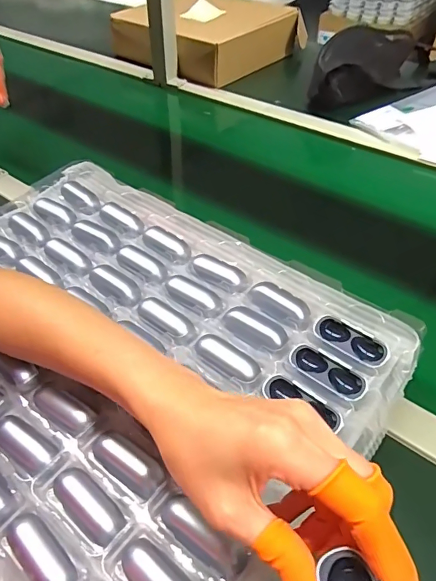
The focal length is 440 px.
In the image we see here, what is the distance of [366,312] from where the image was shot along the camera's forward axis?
37.6cm

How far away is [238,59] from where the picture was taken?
35.85 inches

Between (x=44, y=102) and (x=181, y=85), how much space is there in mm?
294

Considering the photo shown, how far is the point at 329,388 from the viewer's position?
1.097 feet

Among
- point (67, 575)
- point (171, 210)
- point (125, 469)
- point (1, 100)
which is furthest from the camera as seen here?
point (1, 100)

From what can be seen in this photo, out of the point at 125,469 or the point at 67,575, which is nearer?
the point at 67,575

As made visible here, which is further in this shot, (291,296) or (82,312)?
(291,296)

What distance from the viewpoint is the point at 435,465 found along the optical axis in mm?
365

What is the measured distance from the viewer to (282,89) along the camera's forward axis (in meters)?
1.036

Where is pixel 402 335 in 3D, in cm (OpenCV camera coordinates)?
(14.6, 3.8, 36.4)

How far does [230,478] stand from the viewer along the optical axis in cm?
18.8

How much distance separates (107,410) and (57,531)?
0.086 m

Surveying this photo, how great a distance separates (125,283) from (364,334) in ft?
0.705

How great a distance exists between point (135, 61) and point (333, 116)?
0.474m

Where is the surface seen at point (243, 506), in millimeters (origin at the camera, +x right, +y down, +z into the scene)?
(10, 95, 188)

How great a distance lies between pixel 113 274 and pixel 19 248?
106 mm

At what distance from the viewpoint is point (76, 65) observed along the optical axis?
1052 mm

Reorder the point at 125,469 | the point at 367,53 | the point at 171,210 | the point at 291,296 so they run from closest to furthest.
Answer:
the point at 125,469
the point at 291,296
the point at 171,210
the point at 367,53

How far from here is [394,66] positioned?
2.874 ft

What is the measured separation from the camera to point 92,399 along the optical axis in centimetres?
32.2

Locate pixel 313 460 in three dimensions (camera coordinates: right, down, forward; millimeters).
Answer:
(37, 69, 175)

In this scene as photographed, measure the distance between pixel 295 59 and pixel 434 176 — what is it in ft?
1.691

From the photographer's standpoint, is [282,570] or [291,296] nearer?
[282,570]
